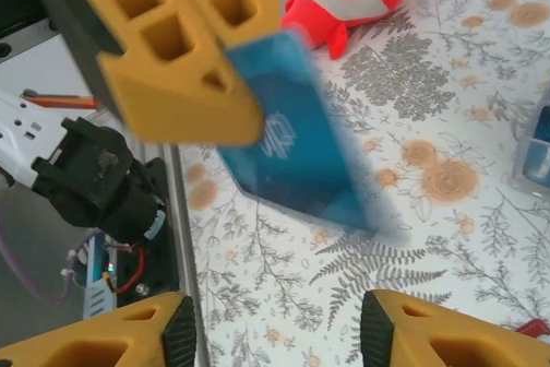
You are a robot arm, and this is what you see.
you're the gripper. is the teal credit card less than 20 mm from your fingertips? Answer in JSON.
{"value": false}

